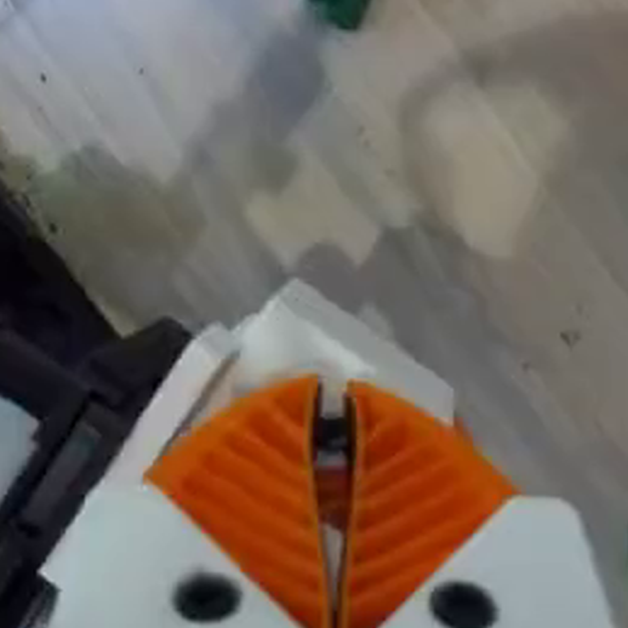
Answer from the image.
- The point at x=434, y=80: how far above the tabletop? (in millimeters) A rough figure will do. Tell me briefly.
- Relative to the tabletop, the height of the point at x=434, y=80 is 0 millimeters.
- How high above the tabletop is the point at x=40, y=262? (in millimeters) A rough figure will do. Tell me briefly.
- Measured up from the tabletop, the point at x=40, y=262 is at 15 millimeters.
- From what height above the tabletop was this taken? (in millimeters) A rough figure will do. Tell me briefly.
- The camera is 360 millimeters above the tabletop.
